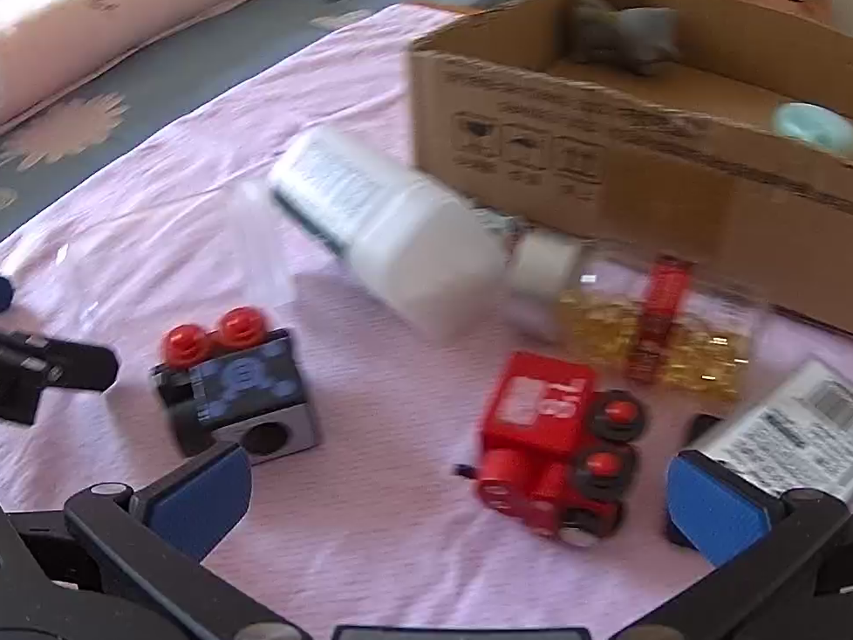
Planning a pinch grasp: is the red toy train at [558, 464] narrower than the 2 cm finger gap?
A. No B. Yes

A

Depth-wise, which is further back, the grey toy or the red toy train at [558, 464]?
A. the red toy train B. the grey toy

B

